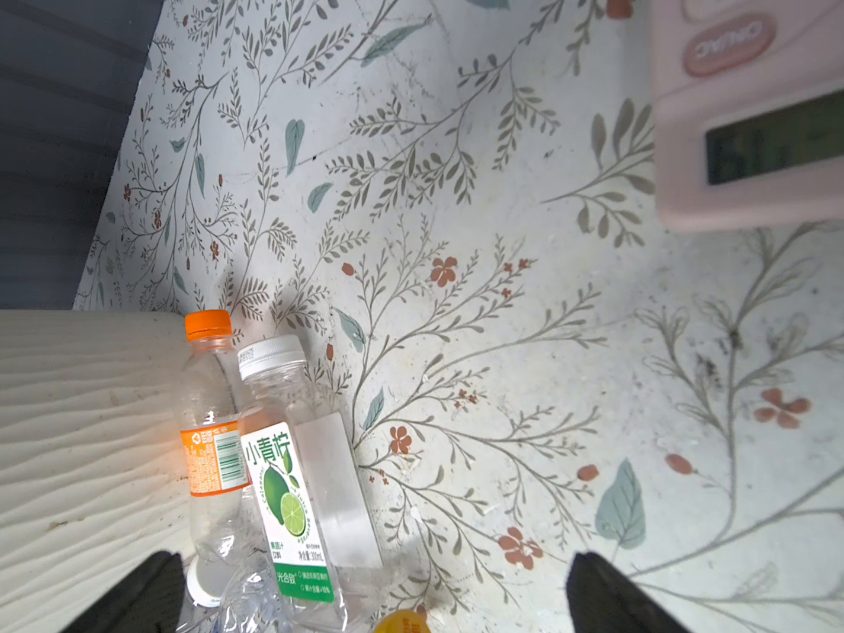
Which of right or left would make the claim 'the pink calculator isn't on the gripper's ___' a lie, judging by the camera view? right
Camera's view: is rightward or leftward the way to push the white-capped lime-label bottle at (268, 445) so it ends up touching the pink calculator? rightward
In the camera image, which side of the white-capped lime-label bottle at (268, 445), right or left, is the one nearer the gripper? right
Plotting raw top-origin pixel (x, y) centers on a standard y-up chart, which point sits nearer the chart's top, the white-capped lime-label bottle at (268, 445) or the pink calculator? the white-capped lime-label bottle
